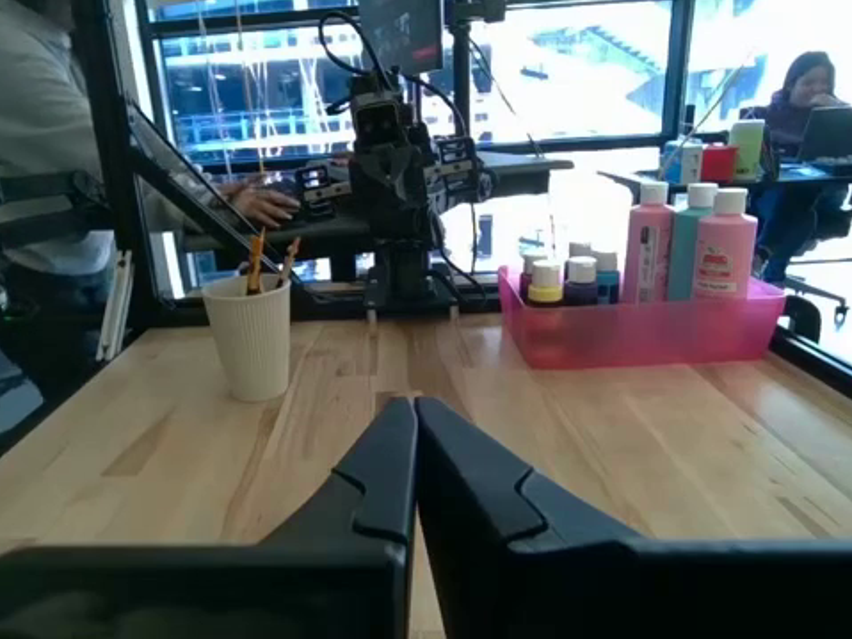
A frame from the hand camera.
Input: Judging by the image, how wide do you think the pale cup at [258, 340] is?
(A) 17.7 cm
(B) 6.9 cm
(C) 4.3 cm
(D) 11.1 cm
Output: (B)
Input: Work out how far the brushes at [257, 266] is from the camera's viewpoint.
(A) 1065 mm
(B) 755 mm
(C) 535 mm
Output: (C)
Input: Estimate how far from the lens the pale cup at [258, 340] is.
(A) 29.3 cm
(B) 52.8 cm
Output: (B)
